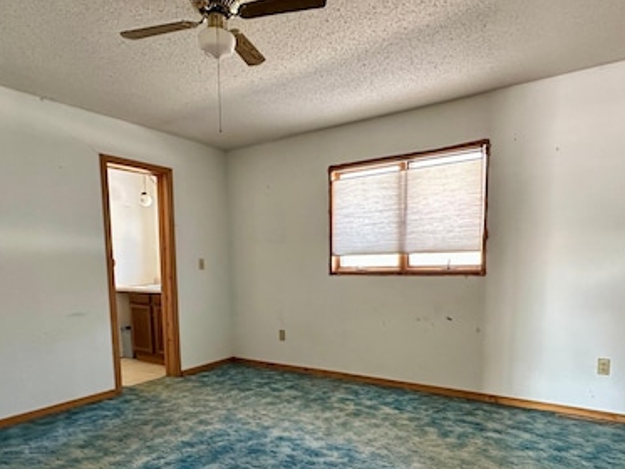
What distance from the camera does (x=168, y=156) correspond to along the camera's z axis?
12.7 ft

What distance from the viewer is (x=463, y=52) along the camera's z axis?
244cm

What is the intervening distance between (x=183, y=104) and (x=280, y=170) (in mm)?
1297

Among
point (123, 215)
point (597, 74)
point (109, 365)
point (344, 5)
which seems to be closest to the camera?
point (344, 5)

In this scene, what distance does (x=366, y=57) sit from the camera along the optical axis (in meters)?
2.47

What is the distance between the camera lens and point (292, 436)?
2.50 meters

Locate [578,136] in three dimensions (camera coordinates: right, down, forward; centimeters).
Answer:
(186, -68, 278)

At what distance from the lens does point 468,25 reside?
215cm

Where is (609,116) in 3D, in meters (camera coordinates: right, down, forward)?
(1.99, -0.79, 2.68)

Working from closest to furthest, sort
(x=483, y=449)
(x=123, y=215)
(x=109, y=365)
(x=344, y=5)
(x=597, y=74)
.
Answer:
(x=344, y=5) < (x=483, y=449) < (x=597, y=74) < (x=109, y=365) < (x=123, y=215)

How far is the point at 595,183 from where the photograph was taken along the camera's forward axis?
8.93 ft

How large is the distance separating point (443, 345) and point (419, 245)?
34.5 inches

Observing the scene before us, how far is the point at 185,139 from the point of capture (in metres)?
4.06

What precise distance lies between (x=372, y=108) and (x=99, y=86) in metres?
2.15

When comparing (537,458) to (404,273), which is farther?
(404,273)

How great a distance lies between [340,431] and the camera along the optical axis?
2.58 meters

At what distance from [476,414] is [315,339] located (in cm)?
164

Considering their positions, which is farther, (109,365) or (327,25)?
(109,365)

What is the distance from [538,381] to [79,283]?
3.73m

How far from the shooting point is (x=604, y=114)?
8.86 feet

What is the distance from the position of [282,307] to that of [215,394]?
3.81ft

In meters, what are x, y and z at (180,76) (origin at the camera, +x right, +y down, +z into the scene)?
(-0.91, -1.07, 2.61)

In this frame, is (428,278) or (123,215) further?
(123,215)
